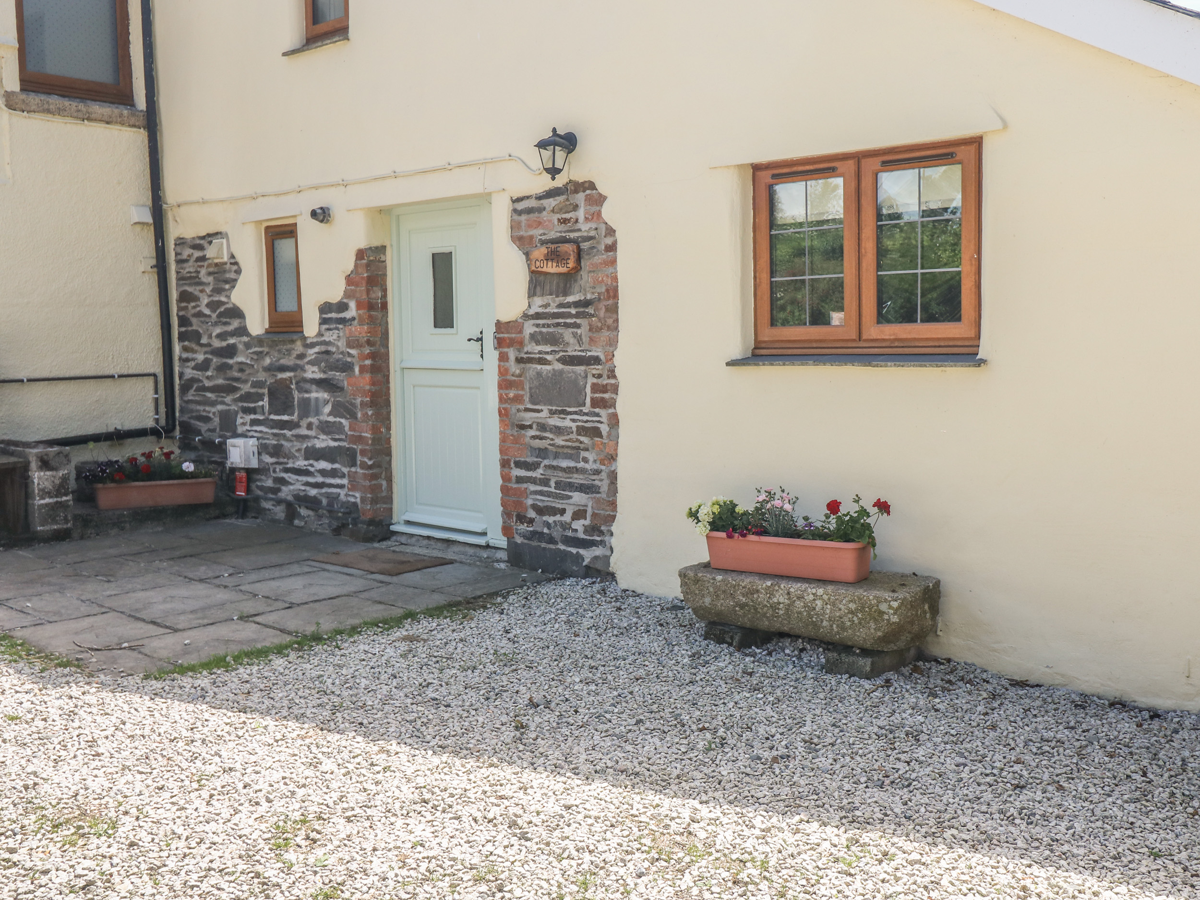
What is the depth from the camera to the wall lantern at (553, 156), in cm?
560.5
